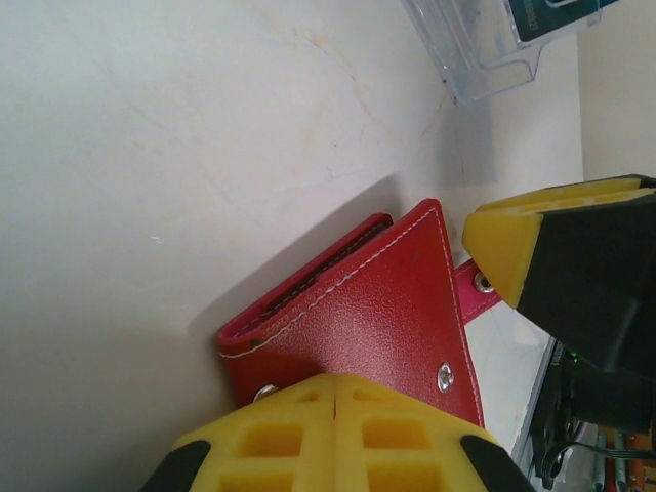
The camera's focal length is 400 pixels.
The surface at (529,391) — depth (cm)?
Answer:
roughly 30.0 cm
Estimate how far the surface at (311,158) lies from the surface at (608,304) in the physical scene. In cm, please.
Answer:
roughly 10.4 cm
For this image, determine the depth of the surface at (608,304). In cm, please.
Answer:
roughly 12.6 cm
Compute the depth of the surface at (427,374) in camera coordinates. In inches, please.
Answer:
roughly 4.9 in
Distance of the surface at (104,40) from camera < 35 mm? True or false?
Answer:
false
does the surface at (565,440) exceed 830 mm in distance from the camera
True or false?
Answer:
false
